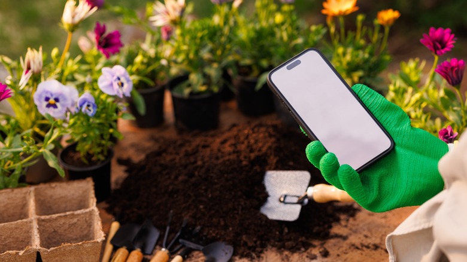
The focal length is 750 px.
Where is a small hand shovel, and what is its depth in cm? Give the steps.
Pixel: (295, 194)
Endpoints: (269, 194), (345, 192)
Size in the image = sqrt((345 - 269)**2 + (194 - 192)**2) = 76 px
Real size ~ 10.7 cm
Depth = focal length * real size / size in the image = 750 * 10.7 / 76 = 105.6 cm
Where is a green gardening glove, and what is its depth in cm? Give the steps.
Pixel: (391, 169)
Endpoints: (308, 158), (436, 164)
Size in the image = sqrt((436 - 308)**2 + (164 - 158)**2) = 128 px
Real size ~ 15.0 cm
Depth = focal length * real size / size in the image = 750 * 15.0 / 128 = 87.9 cm
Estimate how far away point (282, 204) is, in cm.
103.8
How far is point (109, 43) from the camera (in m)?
1.081
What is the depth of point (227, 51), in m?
1.255
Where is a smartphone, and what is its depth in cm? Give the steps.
Pixel: (330, 109)
Endpoints: (284, 63), (378, 158)
Size in the image = sqrt((378 - 284)**2 + (158 - 63)**2) = 134 px
Real size ~ 16.2 cm
Depth = focal length * real size / size in the image = 750 * 16.2 / 134 = 90.7 cm
